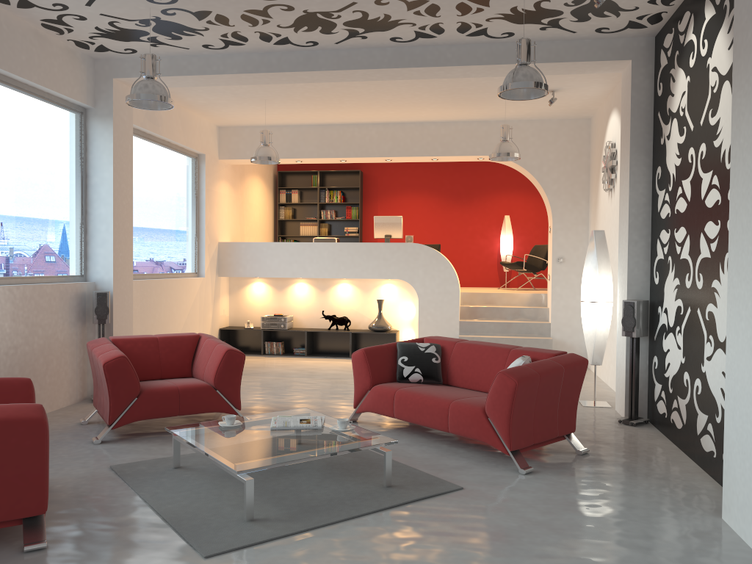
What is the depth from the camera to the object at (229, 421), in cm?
446.0
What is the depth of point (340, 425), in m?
4.35
